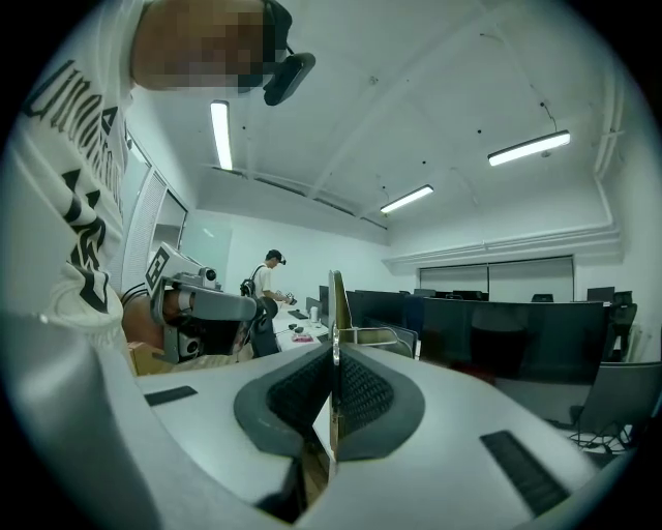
Along the viewing direction, how far away is the spot at <455, 166>? Reply in plain English.
=> The spot at <455, 166> appears at a camera distance of 2.13 metres.
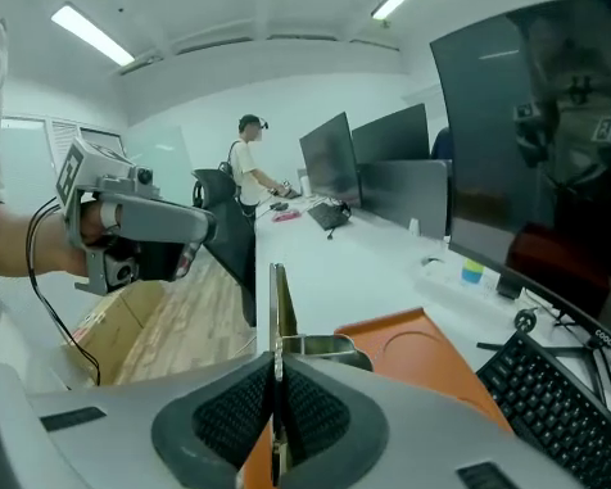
Along the viewing direction, how far away is the spot at <199, 317>? Reply in plain English.
=> The spot at <199, 317> appears at a camera distance of 1.59 metres.
